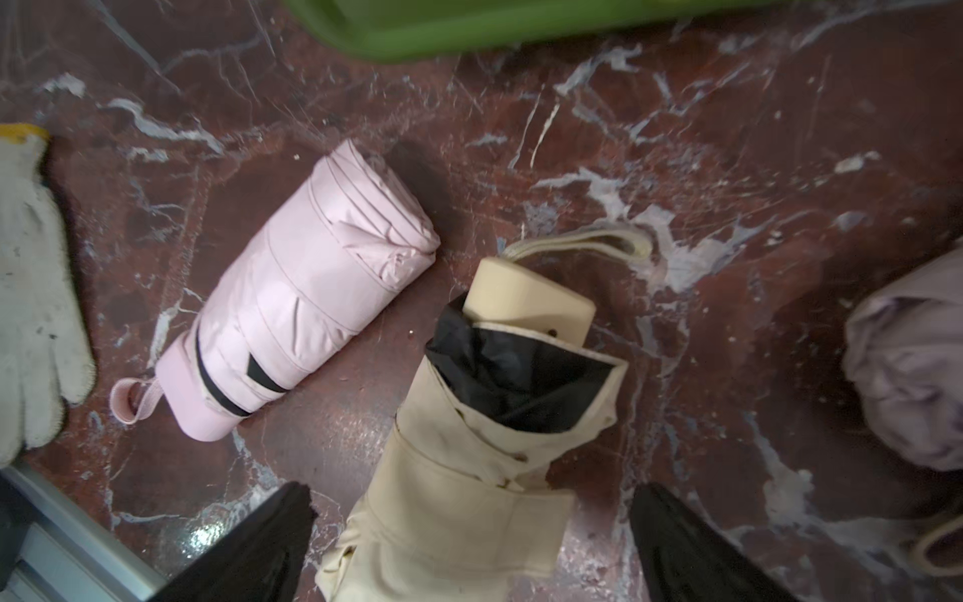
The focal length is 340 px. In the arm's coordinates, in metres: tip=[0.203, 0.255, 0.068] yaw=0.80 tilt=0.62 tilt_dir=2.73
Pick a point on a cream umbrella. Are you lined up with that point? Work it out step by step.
Cream umbrella: at (485, 417)
Going straight down, the gripper lands at: (483, 476)
Gap right in the image ≈ 0.002 m
Gap up in the image ≈ 0.019 m
Image right, in the arm's axes = (cos(yaw), sin(yaw)) = (cos(0.80), sin(0.80)) = (0.697, 0.717)
Image up, in the arm's axes = (-sin(yaw), cos(yaw)) = (-0.717, 0.697)
Move = gap right * image right + gap up * image up = 0.002 * (0.697, 0.717) + 0.019 * (-0.717, 0.697) = (-0.012, 0.015) m
New position = tip + move = (0.203, 0.255) + (-0.012, 0.015) = (0.191, 0.270) m
Distance to move = sqrt((-0.012)^2 + 0.015^2) = 0.019 m
Lined up (within 0.02 m)? 0.019 < 0.02, so yes
